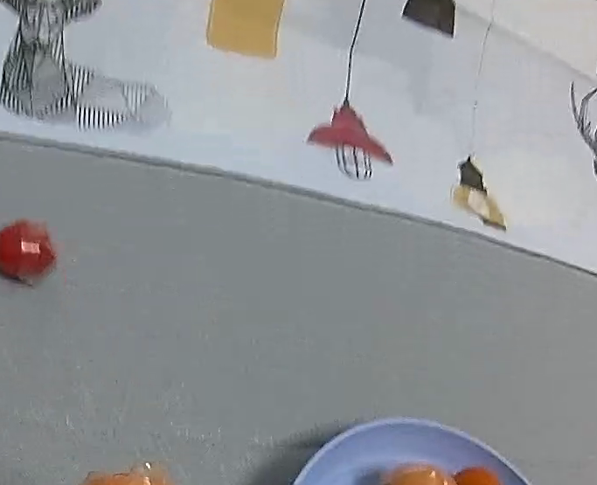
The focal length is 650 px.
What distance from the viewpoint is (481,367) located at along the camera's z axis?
0.434m

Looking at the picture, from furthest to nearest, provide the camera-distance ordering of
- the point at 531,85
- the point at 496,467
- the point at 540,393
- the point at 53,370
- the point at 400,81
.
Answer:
the point at 531,85, the point at 400,81, the point at 540,393, the point at 496,467, the point at 53,370

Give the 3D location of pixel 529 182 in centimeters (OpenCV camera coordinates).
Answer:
(24.0, -6.8, 64.4)

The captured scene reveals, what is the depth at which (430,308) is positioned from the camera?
1.487ft

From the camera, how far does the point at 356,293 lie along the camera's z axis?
428mm

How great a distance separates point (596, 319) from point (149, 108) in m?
0.435

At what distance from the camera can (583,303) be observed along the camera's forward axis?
0.575 metres

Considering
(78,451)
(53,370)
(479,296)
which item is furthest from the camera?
(479,296)

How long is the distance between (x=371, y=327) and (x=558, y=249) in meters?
0.307

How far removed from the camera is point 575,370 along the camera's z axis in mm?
491

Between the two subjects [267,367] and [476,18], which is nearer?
[267,367]

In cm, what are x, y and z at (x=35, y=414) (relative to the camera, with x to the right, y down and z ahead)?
(-11.6, 7.6, 26.5)

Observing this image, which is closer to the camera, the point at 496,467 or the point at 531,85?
the point at 496,467

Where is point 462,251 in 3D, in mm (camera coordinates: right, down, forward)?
(137, 3, 529)

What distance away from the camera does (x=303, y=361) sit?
364mm

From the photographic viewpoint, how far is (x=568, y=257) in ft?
2.044

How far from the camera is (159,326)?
335 millimetres

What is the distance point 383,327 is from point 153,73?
253mm

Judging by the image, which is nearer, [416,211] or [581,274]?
[416,211]

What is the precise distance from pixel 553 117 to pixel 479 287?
269 millimetres

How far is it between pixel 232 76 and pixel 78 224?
205 millimetres

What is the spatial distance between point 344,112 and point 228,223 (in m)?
0.183

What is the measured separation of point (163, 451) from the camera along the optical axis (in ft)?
0.926
